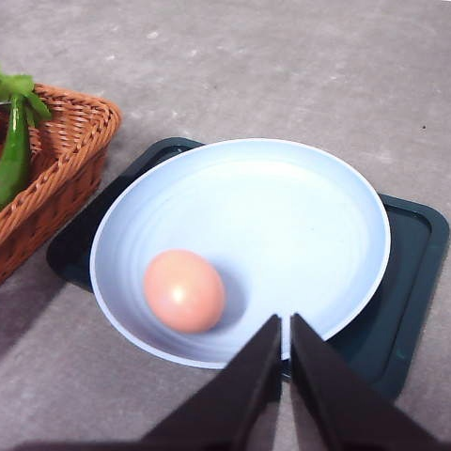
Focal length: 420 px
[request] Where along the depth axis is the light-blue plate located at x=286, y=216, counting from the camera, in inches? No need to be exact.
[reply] 13 inches.
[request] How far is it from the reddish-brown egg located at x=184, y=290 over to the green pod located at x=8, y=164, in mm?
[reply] 197 millimetres.
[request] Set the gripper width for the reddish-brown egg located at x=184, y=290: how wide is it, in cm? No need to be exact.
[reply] 6 centimetres.
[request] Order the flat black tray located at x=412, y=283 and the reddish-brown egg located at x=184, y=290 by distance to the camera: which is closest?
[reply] The reddish-brown egg.
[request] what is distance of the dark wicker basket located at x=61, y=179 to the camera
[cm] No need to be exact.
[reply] 29 centimetres.
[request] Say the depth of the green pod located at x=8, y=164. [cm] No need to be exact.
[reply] 33 centimetres.
